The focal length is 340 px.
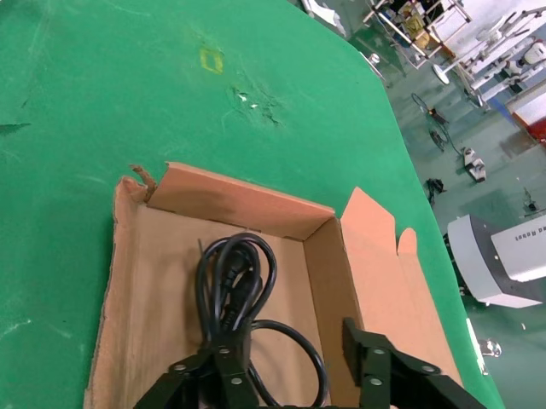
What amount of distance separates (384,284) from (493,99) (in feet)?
21.40

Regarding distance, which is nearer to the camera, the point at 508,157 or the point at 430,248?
the point at 430,248

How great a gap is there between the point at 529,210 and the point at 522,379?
2.82m

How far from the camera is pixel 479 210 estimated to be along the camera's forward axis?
3.15m

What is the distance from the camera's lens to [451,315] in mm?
475

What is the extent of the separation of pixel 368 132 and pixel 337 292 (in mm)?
374

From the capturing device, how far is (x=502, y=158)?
4599 millimetres

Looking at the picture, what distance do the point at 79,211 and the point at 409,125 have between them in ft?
10.93

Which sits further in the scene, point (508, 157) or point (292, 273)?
point (508, 157)

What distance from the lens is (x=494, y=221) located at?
3247 millimetres

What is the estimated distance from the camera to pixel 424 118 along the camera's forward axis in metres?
3.49

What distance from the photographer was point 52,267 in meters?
0.22

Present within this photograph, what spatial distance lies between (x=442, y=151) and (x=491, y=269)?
173.9cm

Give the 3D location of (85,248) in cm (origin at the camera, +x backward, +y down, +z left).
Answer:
(-23.7, 3.0, 13.5)

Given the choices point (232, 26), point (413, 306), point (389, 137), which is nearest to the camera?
point (413, 306)

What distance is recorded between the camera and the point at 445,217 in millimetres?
2624

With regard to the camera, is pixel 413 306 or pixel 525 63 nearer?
pixel 413 306

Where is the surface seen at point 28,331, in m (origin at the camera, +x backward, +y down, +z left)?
(-0.197, 0.075, 0.147)

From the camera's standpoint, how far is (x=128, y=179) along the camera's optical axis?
23.2 centimetres

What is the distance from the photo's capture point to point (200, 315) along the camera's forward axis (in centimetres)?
23.5

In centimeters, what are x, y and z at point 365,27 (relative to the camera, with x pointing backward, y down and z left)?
(-390.3, -210.9, -106.7)

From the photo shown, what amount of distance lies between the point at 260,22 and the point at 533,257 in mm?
2120

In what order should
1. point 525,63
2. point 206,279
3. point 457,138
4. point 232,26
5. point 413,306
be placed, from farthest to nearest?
1. point 525,63
2. point 457,138
3. point 232,26
4. point 413,306
5. point 206,279
